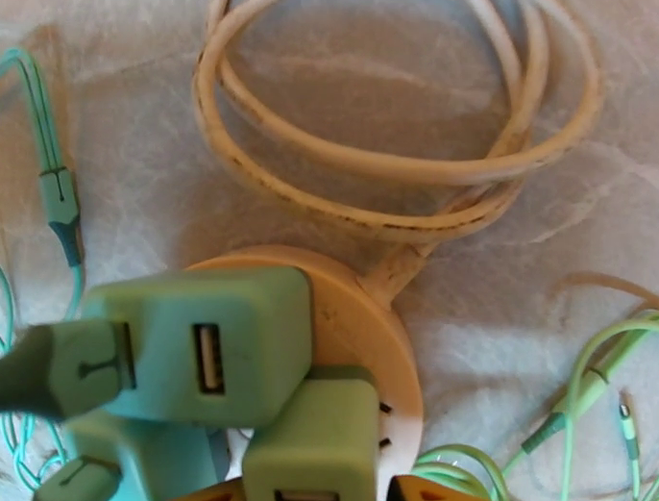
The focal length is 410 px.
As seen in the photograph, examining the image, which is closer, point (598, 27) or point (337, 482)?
point (337, 482)

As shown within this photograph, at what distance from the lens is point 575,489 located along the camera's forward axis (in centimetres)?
13.1

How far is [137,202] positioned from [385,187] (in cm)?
9.1

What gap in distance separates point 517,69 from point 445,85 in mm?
28

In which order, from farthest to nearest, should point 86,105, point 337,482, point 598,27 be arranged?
point 86,105, point 598,27, point 337,482

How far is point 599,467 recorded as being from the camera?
0.424 feet

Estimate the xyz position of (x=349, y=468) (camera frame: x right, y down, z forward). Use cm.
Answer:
(0.3, 3.7, 6.2)

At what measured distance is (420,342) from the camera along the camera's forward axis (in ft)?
0.437

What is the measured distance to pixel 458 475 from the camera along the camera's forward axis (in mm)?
133

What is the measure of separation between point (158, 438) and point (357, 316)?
59 millimetres

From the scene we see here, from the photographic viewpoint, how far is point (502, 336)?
0.426 feet

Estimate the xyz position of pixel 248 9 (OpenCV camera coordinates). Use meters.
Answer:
(-0.029, -0.089, 0.125)

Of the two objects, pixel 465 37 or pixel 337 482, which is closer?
pixel 337 482

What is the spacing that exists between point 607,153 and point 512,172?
5.1 centimetres

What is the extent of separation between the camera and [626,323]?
120 mm

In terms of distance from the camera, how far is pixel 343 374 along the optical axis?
0.328 ft

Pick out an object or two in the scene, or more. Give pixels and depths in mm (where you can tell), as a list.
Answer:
- round white socket (372, 334): 105 mm
- coiled white cord (388, 165)

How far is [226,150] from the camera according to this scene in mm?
124
